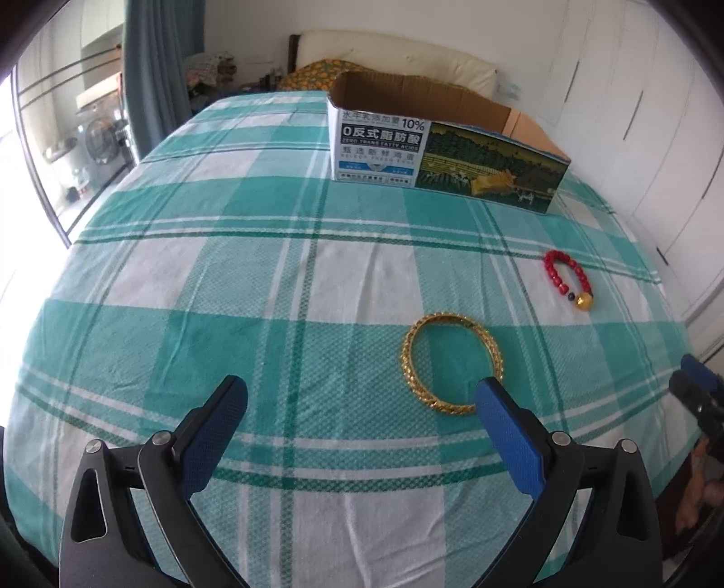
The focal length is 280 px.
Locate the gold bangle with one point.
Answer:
(452, 362)

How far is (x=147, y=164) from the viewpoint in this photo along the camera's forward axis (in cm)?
28.7

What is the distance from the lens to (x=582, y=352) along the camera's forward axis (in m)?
0.174

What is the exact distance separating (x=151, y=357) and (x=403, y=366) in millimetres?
157

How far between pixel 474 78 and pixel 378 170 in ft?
7.939

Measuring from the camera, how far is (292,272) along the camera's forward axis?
191 mm

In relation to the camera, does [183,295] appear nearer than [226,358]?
No

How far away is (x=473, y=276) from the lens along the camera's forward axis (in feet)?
0.685

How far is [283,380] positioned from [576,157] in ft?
8.840

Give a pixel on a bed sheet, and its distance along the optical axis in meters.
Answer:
[225,280], 0.181 meters

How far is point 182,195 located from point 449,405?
0.310 m

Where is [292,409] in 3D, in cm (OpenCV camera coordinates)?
(-3.5, 5.7, 13.5)

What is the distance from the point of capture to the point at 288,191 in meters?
0.251

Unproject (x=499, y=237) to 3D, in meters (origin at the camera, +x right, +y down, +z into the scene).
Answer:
(0.138, -0.061, 0.247)

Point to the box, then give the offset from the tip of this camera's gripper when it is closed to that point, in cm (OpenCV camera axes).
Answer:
[443, 154], offset (8.3, -17.9, 11.2)

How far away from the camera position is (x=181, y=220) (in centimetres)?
21.6

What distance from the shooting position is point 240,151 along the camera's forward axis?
30.4 centimetres

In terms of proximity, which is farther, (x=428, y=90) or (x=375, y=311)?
(x=428, y=90)

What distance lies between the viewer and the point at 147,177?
26.4 cm

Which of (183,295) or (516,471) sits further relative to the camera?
(183,295)
